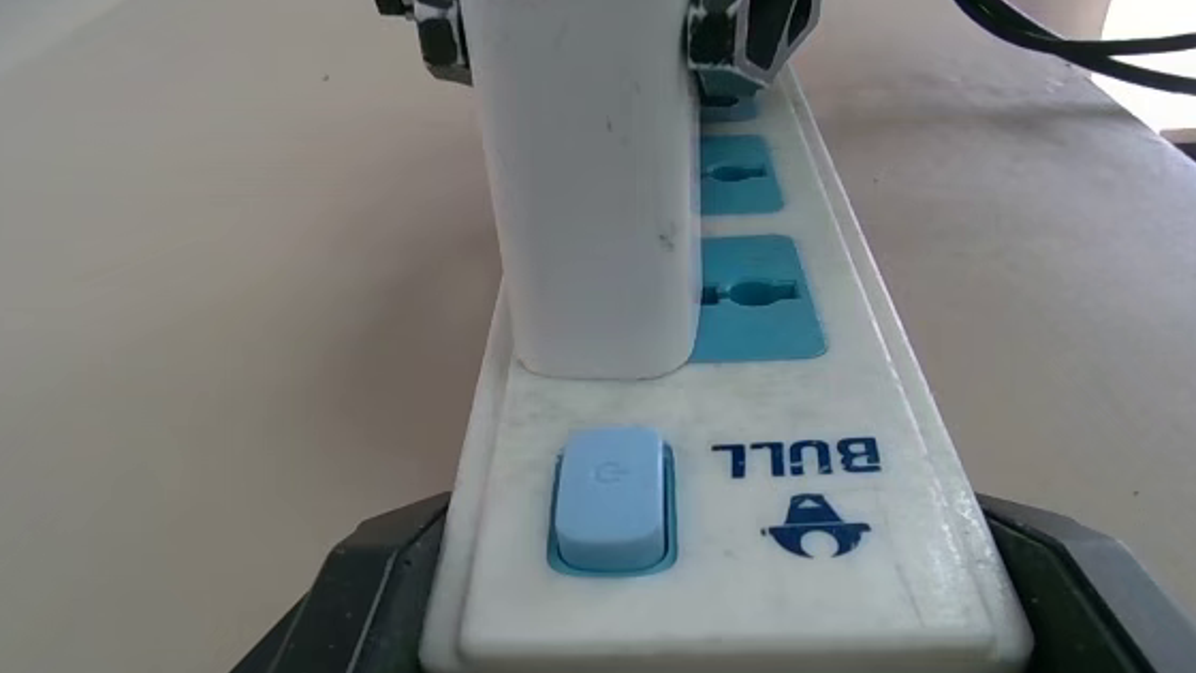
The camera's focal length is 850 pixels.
(1) Depth reading at the blue switch, in m? Roughly is fine. Format: JSON
Solution: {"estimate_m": 0.09}
(2) Estimate depth: the power strip. Report lengths in m. Roughly is fine. Format: JSON
Solution: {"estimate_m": 0.09}
